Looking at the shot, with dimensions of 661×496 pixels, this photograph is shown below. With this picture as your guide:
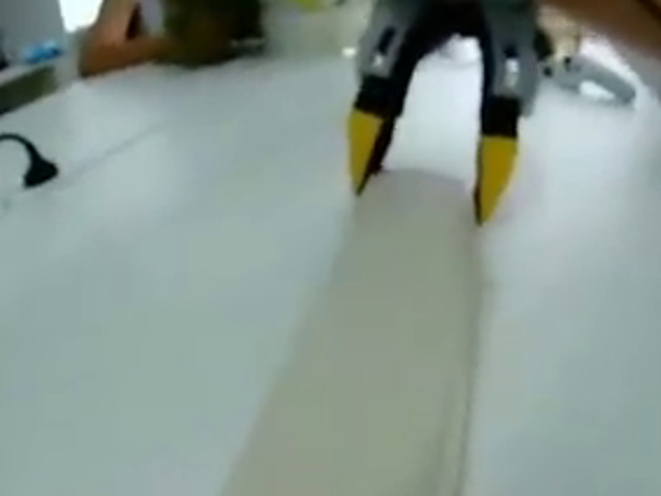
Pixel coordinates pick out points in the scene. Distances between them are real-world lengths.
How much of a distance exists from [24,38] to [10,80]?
71.10 inches

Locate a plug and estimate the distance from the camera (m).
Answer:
[31,166], 0.386 m

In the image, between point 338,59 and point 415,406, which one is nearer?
point 415,406

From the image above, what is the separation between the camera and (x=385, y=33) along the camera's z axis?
0.863 feet

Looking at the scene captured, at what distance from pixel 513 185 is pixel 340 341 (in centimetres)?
22.6

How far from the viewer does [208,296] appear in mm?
224

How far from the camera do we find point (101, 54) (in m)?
1.069

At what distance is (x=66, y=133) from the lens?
560 millimetres

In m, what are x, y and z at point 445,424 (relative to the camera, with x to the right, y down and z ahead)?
(0.032, 0.047, 0.123)

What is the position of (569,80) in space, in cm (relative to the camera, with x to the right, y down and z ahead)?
(35.1, -26.7, 64.3)

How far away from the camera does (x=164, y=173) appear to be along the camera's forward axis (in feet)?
1.227

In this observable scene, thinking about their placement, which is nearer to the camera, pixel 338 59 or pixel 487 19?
pixel 487 19

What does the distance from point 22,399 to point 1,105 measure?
3.228 metres

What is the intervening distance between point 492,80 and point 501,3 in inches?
1.89

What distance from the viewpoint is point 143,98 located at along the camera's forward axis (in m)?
0.667

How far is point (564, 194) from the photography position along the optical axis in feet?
1.039

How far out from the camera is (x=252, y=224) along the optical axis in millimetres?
284
